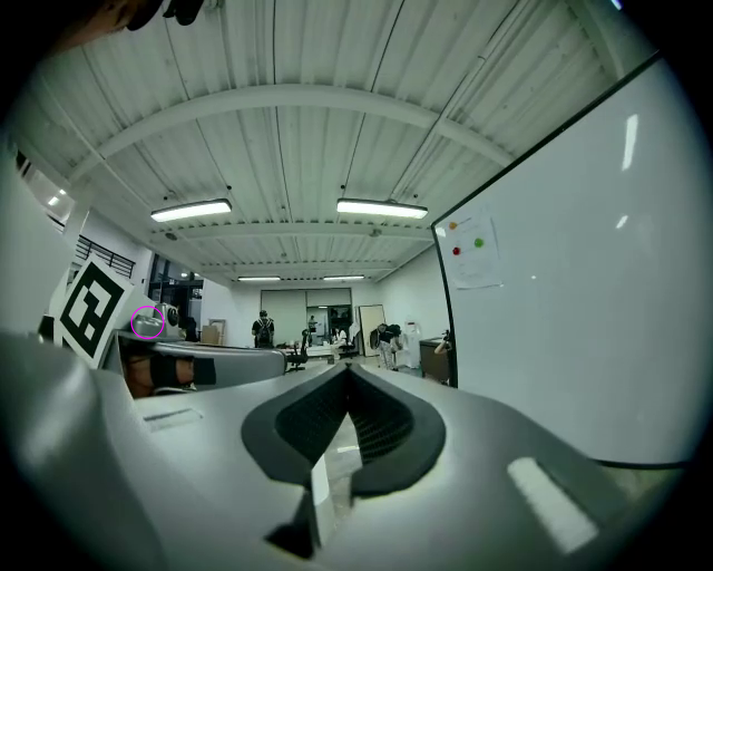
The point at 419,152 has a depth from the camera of 4.1 feet.
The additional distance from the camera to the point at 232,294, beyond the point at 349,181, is 9.9 feet.
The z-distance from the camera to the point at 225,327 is 15.6 feet.
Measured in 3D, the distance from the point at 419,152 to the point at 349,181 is 3.0 feet.
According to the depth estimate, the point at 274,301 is 16.4 feet from the camera.
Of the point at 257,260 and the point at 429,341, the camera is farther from the point at 257,260.
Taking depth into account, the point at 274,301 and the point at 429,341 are 14.7 feet apart.
